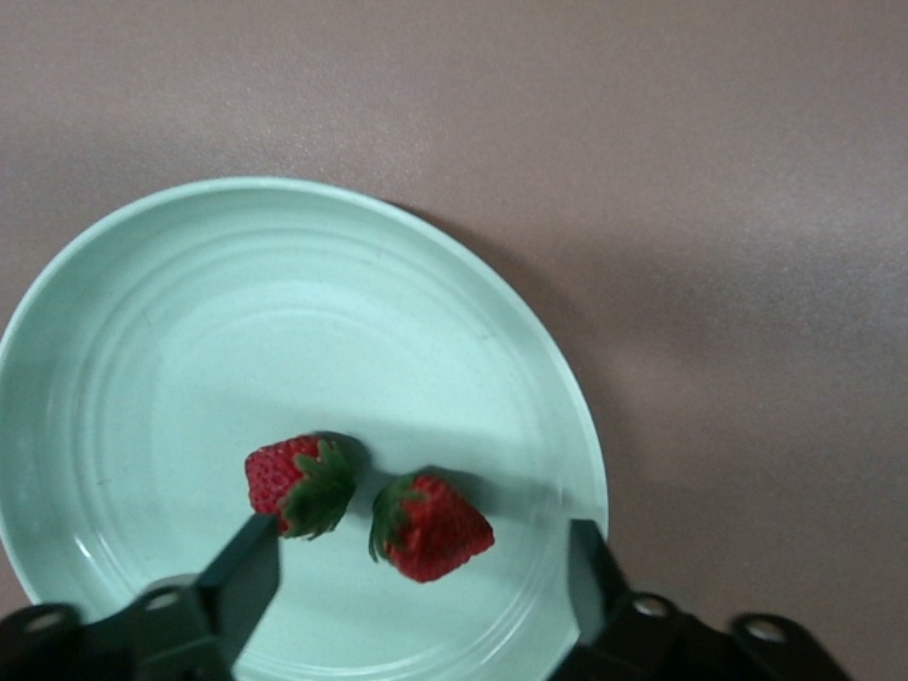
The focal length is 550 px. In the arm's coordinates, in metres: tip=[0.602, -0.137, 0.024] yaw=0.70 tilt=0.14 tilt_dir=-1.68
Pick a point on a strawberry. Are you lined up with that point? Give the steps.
Strawberry: pixel (427, 532)
Where the gripper would land: (423, 554)
Gap right in the picture ≈ 0.002 m
Gap up in the picture ≈ 0.007 m
Picture right, in the arm's axes = (cos(yaw), sin(yaw)) = (cos(0.70), sin(0.70)) = (0.765, 0.644)
Picture up, in the arm's axes = (-sin(yaw), cos(yaw)) = (-0.644, 0.765)
Move = gap right × picture right + gap up × picture up = 0.002 × (0.765, 0.644) + 0.007 × (-0.644, 0.765) = (-0.003, 0.007) m
New position = tip + move = (0.602, -0.137) + (-0.003, 0.007) = (0.599, -0.130) m
Distance to move = √((-0.003)² + 0.007²) = 0.008 m
Lined up (within 0.02 m)? 0.008 < 0.02, so yes
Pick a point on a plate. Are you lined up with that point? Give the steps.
Plate: pixel (231, 315)
Where the gripper would land: (423, 554)
Gap right in the picture ≈ -0.066 m
Gap up in the picture ≈ 0.070 m
Picture right, in the arm's axes = (cos(yaw), sin(yaw)) = (cos(0.70), sin(0.70)) = (0.765, 0.644)
Picture up, in the arm's axes = (-sin(yaw), cos(yaw)) = (-0.644, 0.765)
Move = gap right × picture right + gap up × picture up = -0.066 × (0.765, 0.644) + 0.070 × (-0.644, 0.765) = (-0.096, 0.011) m
New position = tip + move = (0.602, -0.137) + (-0.096, 0.011) = (0.506, -0.126) m
Distance to move = √((-0.096)² + 0.011²) = 0.097 m
Lined up (within 0.02 m)? 0.097 ≥ 0.02, so no
